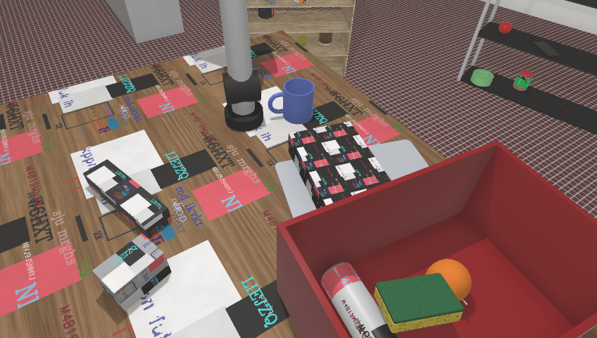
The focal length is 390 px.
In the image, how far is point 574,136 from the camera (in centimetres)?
198.9

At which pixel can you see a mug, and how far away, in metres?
(294, 103), 0.851 metres

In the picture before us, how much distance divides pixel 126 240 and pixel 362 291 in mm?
400

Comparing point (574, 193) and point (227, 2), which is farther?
point (574, 193)

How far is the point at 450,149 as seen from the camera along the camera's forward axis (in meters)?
1.882

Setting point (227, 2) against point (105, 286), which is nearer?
point (105, 286)

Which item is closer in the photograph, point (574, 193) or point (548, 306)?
point (548, 306)

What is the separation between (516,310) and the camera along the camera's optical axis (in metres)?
0.593

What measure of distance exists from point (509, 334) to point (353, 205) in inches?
12.03

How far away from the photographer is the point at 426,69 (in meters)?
2.392

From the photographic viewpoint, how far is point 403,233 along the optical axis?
26.16 inches

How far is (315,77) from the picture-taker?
3.381 ft

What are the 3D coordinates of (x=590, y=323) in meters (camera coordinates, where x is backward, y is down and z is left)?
(-0.409, 0.162, -0.307)

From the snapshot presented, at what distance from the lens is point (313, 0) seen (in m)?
2.028

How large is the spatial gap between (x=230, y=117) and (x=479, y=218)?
0.533m

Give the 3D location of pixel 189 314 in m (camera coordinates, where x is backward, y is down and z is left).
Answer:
(-0.573, 0.214, 0.161)

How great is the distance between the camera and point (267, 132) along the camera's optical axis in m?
0.866

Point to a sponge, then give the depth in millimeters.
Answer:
(417, 302), 507 millimeters

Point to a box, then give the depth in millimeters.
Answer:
(128, 198), 674 millimeters

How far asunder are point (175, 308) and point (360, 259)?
0.299m
